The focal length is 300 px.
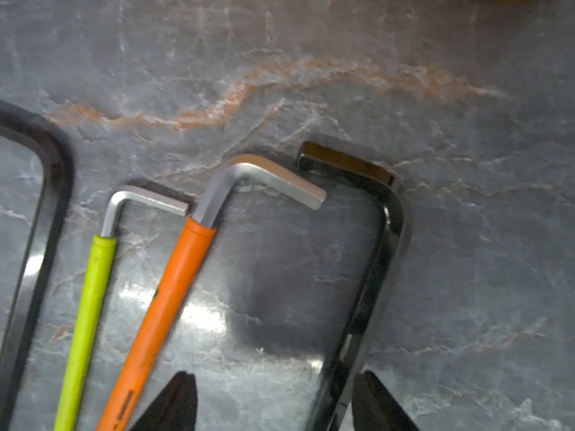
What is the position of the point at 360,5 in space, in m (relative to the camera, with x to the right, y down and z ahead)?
(0.026, -0.070, 0.110)

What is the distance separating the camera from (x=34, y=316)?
4.65 inches

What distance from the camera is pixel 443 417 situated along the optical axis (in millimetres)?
123

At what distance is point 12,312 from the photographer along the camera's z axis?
0.380ft

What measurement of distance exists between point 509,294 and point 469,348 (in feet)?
0.08

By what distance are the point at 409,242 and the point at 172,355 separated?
0.341 ft

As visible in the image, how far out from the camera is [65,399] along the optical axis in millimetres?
116

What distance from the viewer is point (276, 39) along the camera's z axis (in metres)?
0.11

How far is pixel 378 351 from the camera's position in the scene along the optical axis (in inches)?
4.76

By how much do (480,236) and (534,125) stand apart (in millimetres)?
41

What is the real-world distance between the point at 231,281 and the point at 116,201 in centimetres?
5.4

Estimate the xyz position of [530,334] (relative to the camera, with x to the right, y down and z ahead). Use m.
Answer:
(0.093, 0.043, 0.120)

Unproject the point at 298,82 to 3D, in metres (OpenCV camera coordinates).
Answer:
(0.004, -0.046, 0.112)

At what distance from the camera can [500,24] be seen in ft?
0.36

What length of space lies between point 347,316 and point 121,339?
0.10 metres

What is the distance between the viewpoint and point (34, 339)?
121 mm

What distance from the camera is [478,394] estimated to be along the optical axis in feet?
0.40

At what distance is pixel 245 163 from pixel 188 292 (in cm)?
5.4
